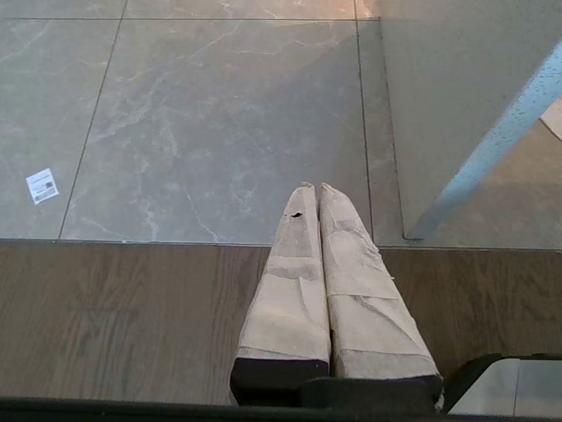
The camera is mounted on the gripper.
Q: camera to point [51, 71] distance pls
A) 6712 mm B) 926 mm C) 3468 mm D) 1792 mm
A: B)
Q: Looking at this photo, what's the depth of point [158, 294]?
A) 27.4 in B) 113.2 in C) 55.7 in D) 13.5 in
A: A)
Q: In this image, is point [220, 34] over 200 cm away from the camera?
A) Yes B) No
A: B)
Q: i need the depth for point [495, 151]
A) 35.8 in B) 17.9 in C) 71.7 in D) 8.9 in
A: B)
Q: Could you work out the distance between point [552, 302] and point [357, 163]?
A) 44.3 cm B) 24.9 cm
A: A)
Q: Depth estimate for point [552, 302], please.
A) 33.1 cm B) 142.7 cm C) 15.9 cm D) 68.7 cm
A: D)
